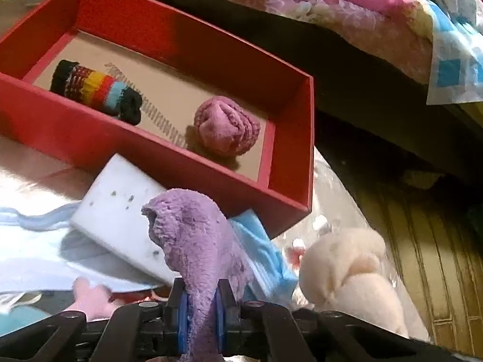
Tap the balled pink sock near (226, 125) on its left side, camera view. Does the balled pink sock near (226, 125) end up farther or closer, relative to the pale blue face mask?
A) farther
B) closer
A) farther
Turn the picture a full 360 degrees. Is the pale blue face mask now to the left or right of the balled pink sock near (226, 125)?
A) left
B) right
A) left
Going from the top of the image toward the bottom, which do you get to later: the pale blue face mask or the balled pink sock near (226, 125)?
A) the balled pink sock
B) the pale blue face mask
B) the pale blue face mask
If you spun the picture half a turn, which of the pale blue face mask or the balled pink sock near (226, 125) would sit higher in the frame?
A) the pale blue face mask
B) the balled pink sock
A) the pale blue face mask
